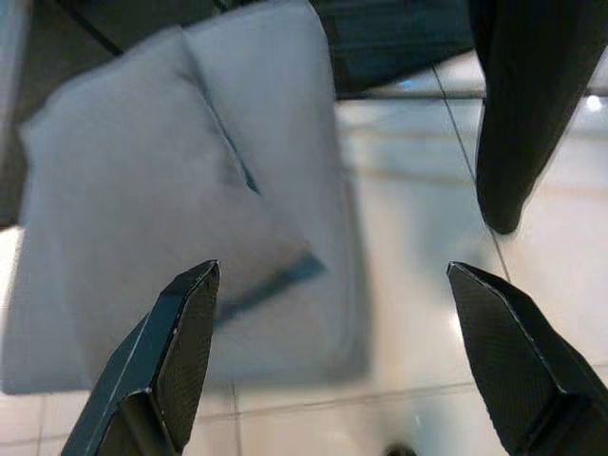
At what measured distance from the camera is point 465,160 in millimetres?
770

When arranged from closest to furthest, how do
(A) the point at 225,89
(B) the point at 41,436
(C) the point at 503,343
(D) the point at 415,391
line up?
(C) the point at 503,343 → (A) the point at 225,89 → (D) the point at 415,391 → (B) the point at 41,436

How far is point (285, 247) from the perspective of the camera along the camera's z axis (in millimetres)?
337

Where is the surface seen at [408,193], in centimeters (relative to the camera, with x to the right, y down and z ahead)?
(21.4, -6.7, 79.3)

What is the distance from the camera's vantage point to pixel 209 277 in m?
0.104

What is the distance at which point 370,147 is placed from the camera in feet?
2.777

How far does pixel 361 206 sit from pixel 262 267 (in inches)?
20.41

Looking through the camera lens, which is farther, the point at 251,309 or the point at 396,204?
the point at 396,204

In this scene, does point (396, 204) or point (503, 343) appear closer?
point (503, 343)

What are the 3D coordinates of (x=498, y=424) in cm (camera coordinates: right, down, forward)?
(4.4, 4.5, 8.6)

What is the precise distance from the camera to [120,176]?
384 mm

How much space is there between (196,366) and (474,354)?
70 mm

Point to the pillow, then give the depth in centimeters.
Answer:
(161, 209), 35.2 centimeters

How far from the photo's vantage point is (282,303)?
1.307 feet

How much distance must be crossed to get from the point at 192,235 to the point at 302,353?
0.529 ft

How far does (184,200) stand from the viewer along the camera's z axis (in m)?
0.349

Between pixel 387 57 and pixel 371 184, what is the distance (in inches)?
12.10

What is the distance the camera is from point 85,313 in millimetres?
362
